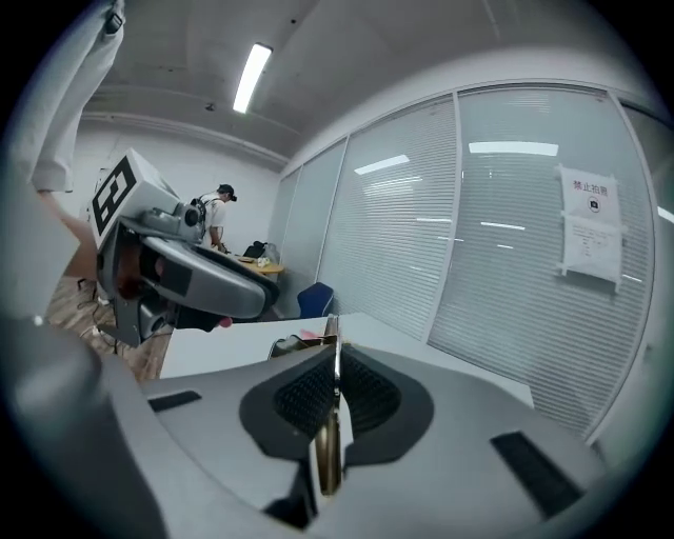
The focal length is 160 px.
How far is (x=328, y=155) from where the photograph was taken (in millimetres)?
1674

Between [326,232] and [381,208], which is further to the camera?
[326,232]

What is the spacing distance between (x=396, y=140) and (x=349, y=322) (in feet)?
4.306

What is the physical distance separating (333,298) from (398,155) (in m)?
1.211

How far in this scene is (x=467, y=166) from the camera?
2.034 feet

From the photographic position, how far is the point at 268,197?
118.79 inches

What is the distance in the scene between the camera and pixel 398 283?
896 millimetres

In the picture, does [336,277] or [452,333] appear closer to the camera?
[452,333]

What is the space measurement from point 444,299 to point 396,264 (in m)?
0.335

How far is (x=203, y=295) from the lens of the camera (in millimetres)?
83

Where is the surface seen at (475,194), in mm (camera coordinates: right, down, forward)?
(656, -365, 600)

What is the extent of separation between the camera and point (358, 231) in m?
1.183

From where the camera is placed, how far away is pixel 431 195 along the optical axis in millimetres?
776

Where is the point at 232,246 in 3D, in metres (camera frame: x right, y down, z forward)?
(-2.172, -0.442, 2.816)

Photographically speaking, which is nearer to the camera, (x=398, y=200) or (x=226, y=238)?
(x=398, y=200)

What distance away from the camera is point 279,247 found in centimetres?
248.9

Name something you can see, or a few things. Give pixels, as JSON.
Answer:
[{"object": "strip", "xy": [329, 443]}]

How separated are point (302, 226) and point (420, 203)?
144.5 centimetres
